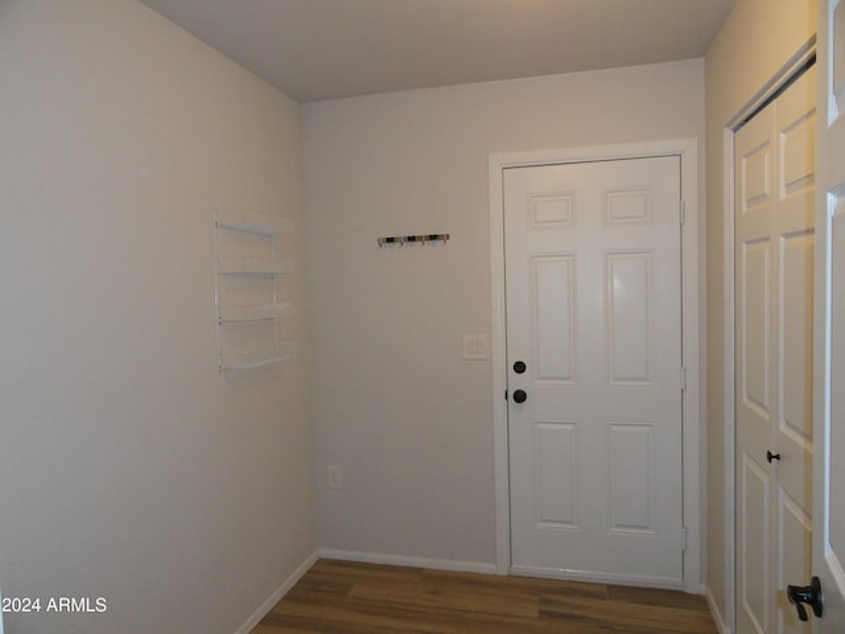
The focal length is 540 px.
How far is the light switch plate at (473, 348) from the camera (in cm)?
284.6
